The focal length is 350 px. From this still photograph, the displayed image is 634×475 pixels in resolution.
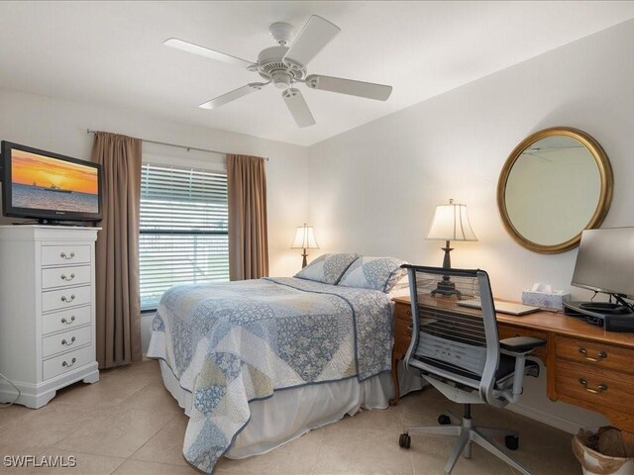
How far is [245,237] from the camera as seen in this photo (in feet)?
13.0

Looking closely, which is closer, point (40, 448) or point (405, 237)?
point (40, 448)

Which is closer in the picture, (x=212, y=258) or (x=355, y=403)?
(x=355, y=403)

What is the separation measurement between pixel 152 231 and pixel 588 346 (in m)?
3.58

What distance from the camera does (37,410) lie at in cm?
238

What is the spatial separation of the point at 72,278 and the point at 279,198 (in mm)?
2348

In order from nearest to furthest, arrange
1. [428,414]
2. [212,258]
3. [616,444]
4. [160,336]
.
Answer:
[616,444], [428,414], [160,336], [212,258]

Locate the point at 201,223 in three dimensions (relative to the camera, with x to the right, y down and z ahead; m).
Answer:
(-1.28, -0.16, 3.90)

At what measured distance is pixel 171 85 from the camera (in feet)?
9.19

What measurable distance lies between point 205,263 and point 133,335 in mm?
1006

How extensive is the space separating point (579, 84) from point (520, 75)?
39 centimetres

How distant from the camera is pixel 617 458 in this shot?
4.90ft

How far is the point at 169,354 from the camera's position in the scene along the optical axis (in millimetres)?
2607

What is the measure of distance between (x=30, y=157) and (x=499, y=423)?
375cm

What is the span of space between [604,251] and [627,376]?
0.67 meters

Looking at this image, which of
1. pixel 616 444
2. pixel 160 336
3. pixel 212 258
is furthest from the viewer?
pixel 212 258

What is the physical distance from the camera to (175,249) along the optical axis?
3744 millimetres

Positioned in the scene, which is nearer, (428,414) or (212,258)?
(428,414)

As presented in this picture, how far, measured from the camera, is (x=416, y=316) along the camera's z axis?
196cm

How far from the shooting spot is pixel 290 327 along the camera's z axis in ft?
6.82

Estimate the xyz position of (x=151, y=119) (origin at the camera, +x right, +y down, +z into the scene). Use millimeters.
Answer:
(-1665, -1188, 3523)

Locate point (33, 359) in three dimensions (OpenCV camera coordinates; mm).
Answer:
(-1975, 851, 2443)

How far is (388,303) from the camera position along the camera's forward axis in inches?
100
